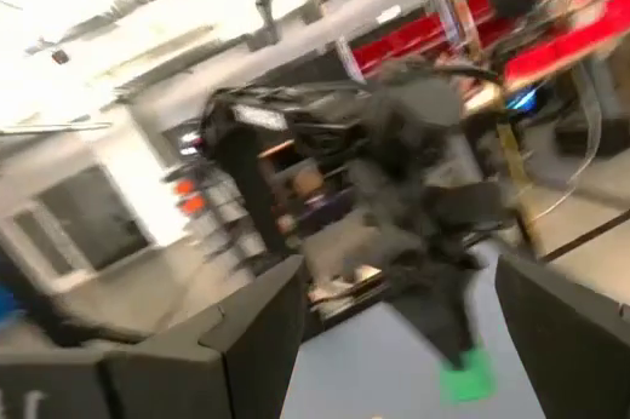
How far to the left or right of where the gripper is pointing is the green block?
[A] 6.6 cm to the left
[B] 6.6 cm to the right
B
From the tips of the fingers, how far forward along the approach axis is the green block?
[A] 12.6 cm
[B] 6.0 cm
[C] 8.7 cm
A
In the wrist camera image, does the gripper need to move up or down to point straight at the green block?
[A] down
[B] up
A
